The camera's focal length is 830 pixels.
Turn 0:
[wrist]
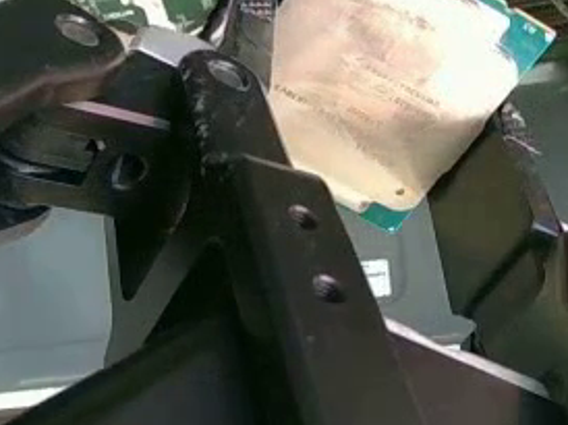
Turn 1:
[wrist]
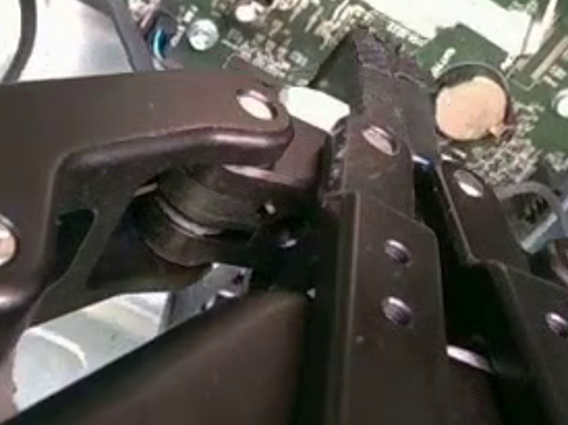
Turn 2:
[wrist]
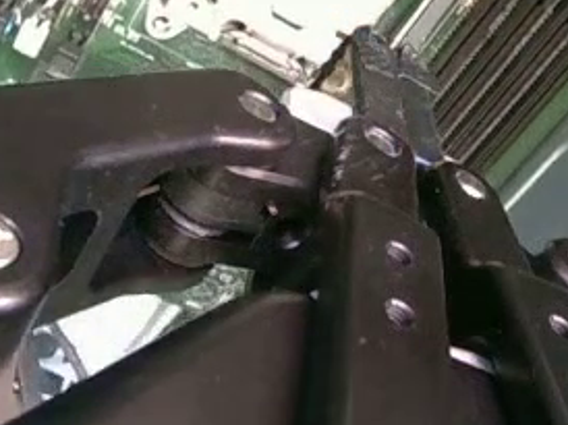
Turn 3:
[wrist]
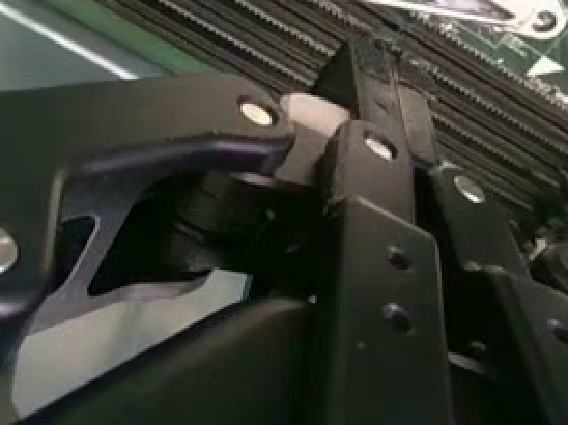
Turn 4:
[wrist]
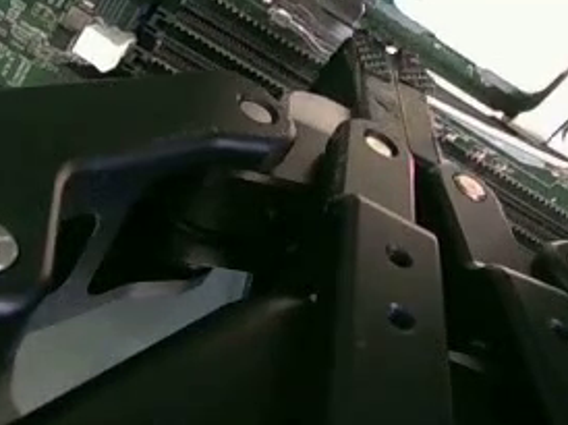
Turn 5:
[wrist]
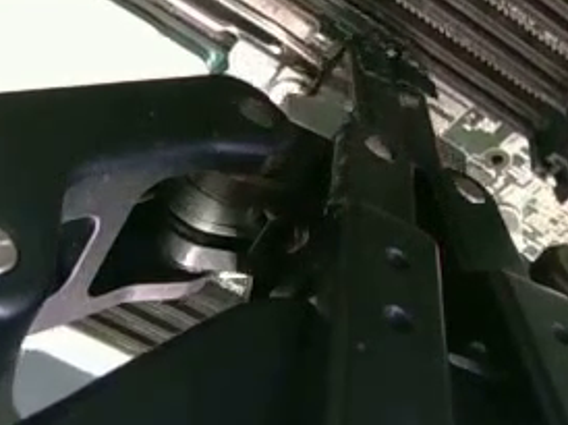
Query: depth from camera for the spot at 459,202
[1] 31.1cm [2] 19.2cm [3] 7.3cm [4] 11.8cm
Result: 4
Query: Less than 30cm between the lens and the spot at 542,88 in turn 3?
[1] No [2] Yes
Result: 2
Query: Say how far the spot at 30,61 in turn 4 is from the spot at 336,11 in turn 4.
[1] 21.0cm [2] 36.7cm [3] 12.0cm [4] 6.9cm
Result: 4
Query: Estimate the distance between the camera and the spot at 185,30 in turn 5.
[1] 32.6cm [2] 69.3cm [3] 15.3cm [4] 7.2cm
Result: 3
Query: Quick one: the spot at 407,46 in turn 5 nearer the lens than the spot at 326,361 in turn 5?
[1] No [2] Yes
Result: 1
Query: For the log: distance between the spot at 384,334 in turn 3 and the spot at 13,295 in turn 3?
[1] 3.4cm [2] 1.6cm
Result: 1
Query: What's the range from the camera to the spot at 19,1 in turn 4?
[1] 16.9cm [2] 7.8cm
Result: 1
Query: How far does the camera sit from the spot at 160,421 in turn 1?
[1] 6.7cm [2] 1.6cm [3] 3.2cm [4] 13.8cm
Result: 1
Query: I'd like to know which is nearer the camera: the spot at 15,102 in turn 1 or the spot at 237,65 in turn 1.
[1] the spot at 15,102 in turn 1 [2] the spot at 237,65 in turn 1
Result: 1
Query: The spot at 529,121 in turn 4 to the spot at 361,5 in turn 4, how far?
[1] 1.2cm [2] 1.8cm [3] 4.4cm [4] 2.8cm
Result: 3
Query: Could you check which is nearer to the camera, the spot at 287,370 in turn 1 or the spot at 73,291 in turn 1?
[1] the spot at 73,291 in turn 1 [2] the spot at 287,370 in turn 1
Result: 2
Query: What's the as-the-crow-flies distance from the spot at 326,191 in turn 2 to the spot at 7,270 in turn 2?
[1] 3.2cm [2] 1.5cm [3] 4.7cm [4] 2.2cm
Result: 3
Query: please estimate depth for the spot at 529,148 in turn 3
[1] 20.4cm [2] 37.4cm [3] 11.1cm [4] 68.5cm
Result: 1
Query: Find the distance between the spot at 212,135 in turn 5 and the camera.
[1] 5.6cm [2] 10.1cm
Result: 2
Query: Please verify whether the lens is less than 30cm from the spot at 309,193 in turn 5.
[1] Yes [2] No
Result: 1
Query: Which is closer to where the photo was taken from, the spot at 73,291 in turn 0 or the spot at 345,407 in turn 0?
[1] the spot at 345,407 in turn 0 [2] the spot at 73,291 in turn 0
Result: 1
